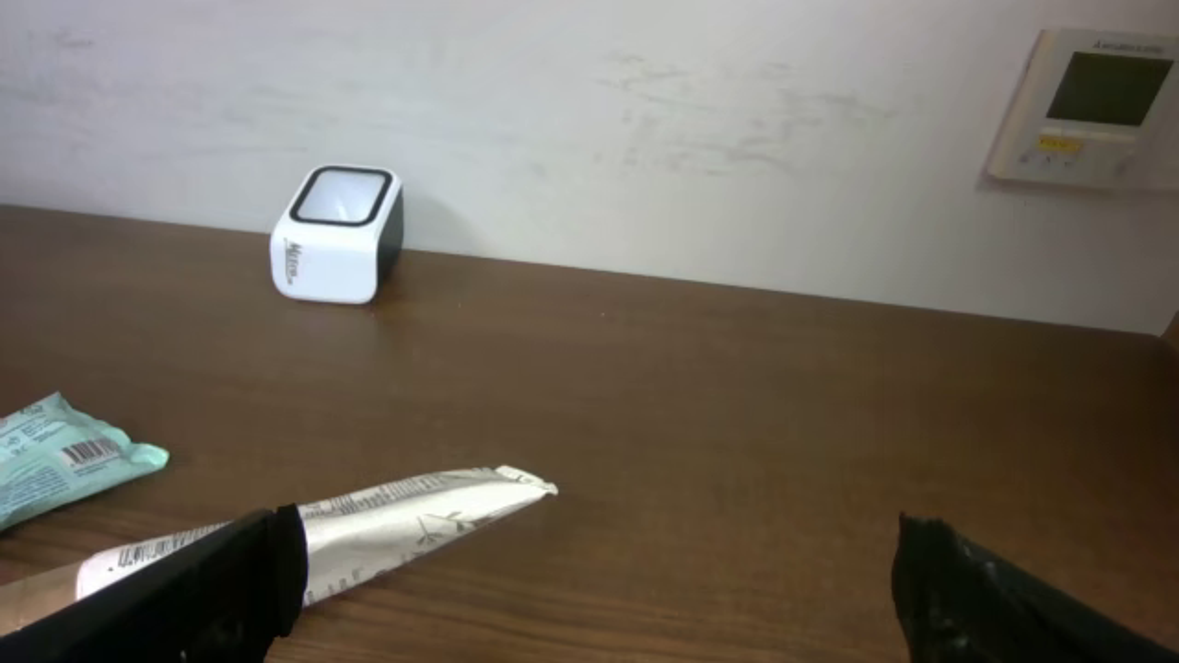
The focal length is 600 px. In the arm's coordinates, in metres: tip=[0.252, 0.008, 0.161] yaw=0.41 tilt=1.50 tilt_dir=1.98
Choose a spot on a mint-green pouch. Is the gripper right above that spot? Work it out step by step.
Mint-green pouch: at (70, 457)
Spot straight below the gripper: below the picture
Gap right in the picture ≈ -0.252 m
Gap up in the picture ≈ 0.163 m
Picture right, in the arm's axes = (cos(yaw), sin(yaw)) = (cos(0.41), sin(0.41)) = (0.917, 0.399)
Picture up, in the arm's axes = (-sin(yaw), cos(yaw)) = (-0.399, 0.917)
Move = gap right · picture right + gap up · picture up = -0.252 · (0.917, 0.399) + 0.163 · (-0.399, 0.917) = (-0.296, 0.049) m
Target = tip + move = (0.252, 0.008) + (-0.296, 0.049) = (-0.044, 0.057) m
Length of the move = √((-0.296)² + 0.049²) = 0.300 m
Lined up (within 0.02 m)? 0.300 ≥ 0.02, so no
